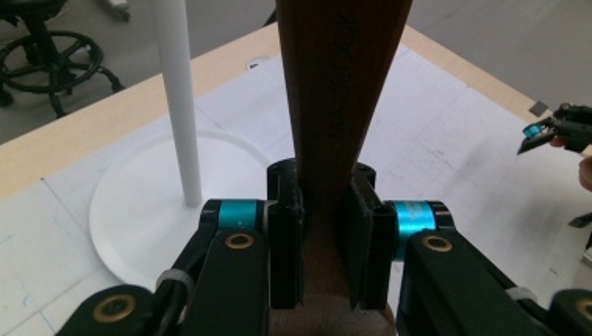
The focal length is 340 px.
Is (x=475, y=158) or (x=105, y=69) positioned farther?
(x=105, y=69)

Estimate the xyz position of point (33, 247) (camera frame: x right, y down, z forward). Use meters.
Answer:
(-0.255, 0.077, 0.318)

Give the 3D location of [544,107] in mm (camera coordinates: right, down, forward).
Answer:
(461, -113, 640)

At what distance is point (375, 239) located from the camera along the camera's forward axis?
0.07 m

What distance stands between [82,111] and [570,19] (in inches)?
122.36

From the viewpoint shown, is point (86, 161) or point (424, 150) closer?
point (86, 161)

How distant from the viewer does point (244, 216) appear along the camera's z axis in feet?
0.25

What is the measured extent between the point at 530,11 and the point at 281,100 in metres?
2.69

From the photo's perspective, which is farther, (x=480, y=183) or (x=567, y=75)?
(x=567, y=75)

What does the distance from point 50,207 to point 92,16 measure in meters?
1.57

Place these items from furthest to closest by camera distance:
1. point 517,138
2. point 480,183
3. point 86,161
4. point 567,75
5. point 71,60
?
point 567,75
point 71,60
point 517,138
point 480,183
point 86,161

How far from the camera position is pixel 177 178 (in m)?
0.38

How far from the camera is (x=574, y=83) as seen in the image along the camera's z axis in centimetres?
193.9

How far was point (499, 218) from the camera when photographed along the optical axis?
0.44 m

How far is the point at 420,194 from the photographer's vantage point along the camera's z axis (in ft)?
1.45

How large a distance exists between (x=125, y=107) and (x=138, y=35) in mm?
1279

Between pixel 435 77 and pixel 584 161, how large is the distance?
25.8 centimetres

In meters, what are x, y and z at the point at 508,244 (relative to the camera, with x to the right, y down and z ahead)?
(0.261, 0.094, 0.421)

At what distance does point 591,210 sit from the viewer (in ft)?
1.57

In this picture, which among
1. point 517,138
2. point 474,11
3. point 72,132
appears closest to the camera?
point 72,132

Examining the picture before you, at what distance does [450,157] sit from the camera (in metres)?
0.49

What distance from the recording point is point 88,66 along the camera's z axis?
1177 mm

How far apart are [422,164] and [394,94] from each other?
5.48 inches
